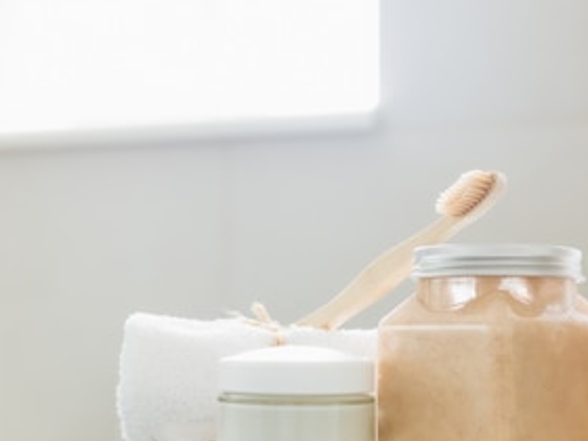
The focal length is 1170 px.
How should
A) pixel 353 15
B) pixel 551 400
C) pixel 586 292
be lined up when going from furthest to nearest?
1. pixel 353 15
2. pixel 586 292
3. pixel 551 400

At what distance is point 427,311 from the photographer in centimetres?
53

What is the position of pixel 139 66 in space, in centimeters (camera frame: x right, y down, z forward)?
(-21, -21, 159)

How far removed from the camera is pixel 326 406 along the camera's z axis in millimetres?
507

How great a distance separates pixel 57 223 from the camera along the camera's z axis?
150 centimetres

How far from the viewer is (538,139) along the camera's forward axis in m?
1.29

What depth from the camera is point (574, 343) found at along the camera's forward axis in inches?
20.0

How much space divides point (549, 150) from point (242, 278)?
1.26 feet

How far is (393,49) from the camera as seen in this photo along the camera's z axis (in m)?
1.36

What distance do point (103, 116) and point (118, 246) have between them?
0.22 meters

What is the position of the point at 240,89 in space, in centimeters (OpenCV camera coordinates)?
(-7, -18, 156)

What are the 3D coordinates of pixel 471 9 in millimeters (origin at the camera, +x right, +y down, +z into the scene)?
(201, -239, 1331)

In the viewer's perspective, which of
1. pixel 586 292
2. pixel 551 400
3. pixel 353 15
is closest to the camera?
pixel 551 400

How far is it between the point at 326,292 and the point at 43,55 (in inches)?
22.6

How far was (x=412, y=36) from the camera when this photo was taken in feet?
4.44

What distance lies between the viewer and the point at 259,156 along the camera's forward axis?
1408 millimetres

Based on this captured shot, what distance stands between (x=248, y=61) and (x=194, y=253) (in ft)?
0.94

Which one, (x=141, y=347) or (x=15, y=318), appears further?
(x=15, y=318)

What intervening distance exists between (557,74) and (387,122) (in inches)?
7.7

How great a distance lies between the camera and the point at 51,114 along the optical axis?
1623 mm

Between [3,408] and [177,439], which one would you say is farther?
[3,408]

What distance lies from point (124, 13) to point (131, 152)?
24cm
